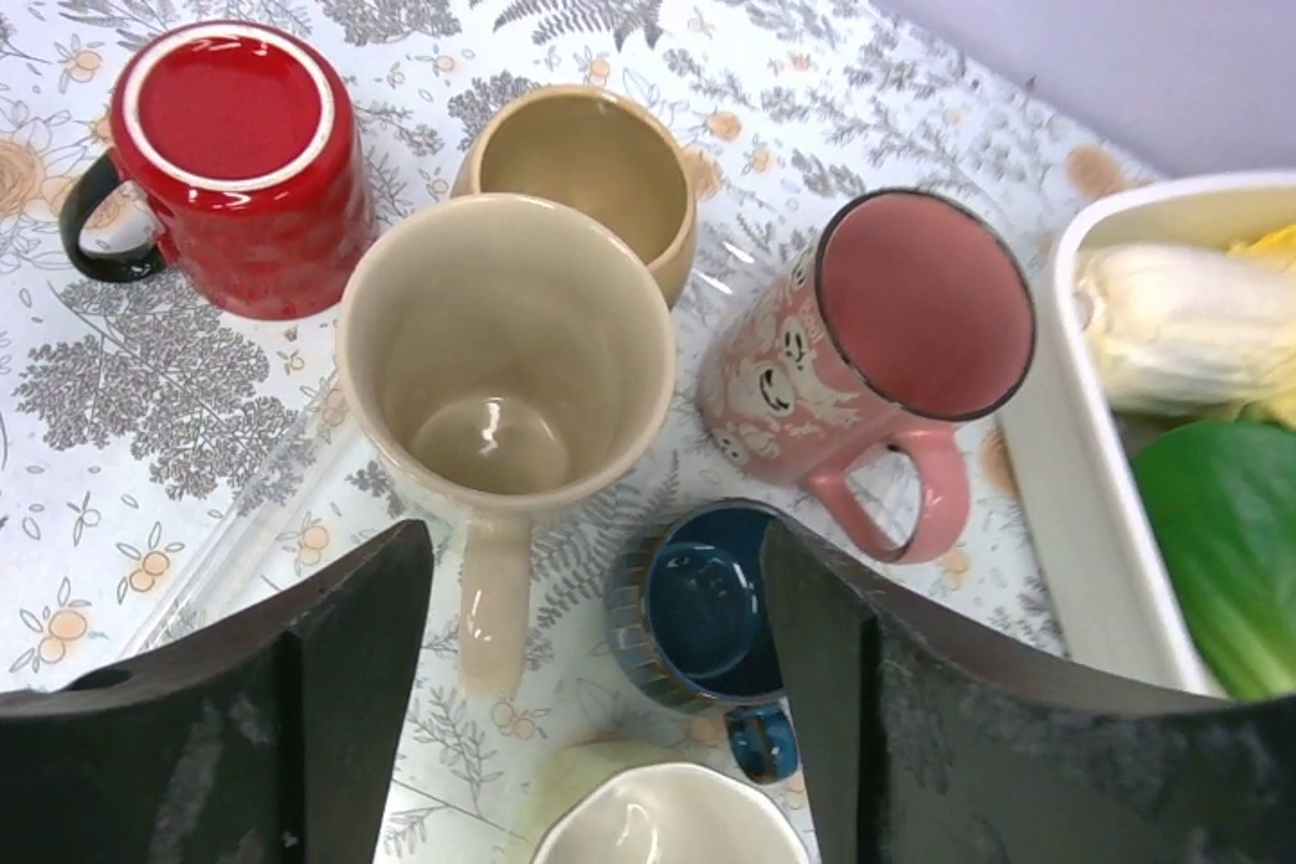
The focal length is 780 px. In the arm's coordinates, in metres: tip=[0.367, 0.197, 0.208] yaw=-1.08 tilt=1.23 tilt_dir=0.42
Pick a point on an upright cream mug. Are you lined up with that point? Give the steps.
Upright cream mug: pixel (504, 353)
Going straight down, the gripper lands at: (512, 635)
Error right in the image ~ -0.012 m
Error up in the image ~ 0.099 m
Image right, in the arm's axes = (cos(yaw), sin(yaw)) = (cos(-1.08), sin(-1.08)) = (0.471, -0.882)
Image up, in the arm's axes = (-sin(yaw), cos(yaw)) = (0.882, 0.471)
Move = error right * image right + error up * image up = -0.012 * (0.471, -0.882) + 0.099 * (0.882, 0.471) = (0.082, 0.057) m
New position = tip + move = (0.367, 0.197) + (0.082, 0.057) = (0.449, 0.254) m
Length of the move = sqrt(0.082**2 + 0.057**2) = 0.100 m
Lined up (within 0.02 m)? 0.100 >= 0.02, so no
